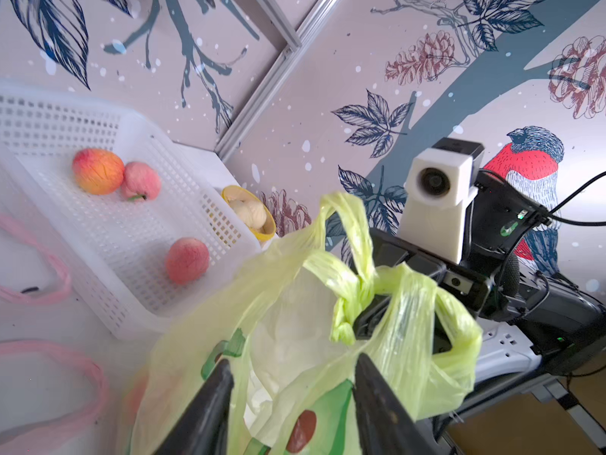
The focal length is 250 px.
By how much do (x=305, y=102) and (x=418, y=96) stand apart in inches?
12.80

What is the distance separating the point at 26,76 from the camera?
0.418m

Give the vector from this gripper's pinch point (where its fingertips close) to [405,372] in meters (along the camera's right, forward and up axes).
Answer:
(0.055, 0.034, -0.018)

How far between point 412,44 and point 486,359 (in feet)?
2.298

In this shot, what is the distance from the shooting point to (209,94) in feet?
2.440

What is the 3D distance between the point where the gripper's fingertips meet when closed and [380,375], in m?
0.032

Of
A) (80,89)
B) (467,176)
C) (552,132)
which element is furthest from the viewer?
(552,132)

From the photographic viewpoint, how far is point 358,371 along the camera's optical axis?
0.091 metres

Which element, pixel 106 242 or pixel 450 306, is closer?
pixel 450 306

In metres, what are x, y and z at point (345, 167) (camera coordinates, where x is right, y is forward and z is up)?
(0.129, 0.784, 0.172)

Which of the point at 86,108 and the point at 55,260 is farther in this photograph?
the point at 86,108

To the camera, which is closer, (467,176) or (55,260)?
(467,176)

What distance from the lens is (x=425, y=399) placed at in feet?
0.453

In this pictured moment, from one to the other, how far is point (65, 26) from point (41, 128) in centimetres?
22.3

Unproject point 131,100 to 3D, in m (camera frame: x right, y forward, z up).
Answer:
(-0.413, 0.585, 0.286)

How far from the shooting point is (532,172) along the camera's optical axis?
0.629m

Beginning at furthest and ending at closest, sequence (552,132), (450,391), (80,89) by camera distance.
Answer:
1. (552,132)
2. (80,89)
3. (450,391)

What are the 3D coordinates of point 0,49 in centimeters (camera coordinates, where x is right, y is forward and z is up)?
(-48.4, 37.7, 26.6)

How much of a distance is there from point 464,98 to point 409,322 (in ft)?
2.365

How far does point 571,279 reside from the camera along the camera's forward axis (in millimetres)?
626

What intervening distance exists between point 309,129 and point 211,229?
0.491 meters

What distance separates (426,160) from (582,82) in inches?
27.95

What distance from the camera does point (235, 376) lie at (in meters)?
0.120

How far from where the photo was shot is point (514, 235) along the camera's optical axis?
243mm

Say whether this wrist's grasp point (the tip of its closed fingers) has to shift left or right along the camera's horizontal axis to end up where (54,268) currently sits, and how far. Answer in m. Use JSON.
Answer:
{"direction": "left", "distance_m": 0.284}

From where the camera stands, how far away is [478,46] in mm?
638

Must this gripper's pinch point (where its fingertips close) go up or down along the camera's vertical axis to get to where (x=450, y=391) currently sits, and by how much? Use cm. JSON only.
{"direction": "down", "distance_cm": 3.1}
